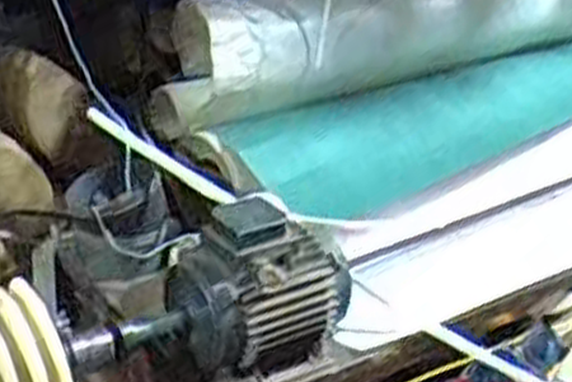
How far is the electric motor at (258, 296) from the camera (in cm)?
103.3
